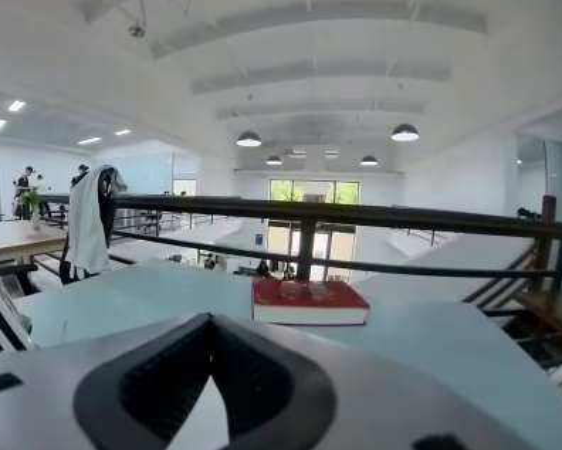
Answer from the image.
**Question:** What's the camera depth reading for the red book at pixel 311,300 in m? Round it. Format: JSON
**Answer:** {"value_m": 0.5}

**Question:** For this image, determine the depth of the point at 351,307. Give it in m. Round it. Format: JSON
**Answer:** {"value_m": 0.5}

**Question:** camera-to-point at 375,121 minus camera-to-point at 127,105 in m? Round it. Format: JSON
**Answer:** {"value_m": 2.8}

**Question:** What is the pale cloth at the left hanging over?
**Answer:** The dark railing

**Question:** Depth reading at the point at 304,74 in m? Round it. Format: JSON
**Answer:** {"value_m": 3.7}

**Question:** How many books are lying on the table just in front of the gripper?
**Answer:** There is one book on the table.

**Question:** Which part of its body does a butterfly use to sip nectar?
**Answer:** A butterfly sips nectar through its long, tube-like proboscis.

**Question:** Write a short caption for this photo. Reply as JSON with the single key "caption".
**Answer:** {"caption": "A tabletop beside a dark railing, overlooking a bright white hall with a curved ceiling"}

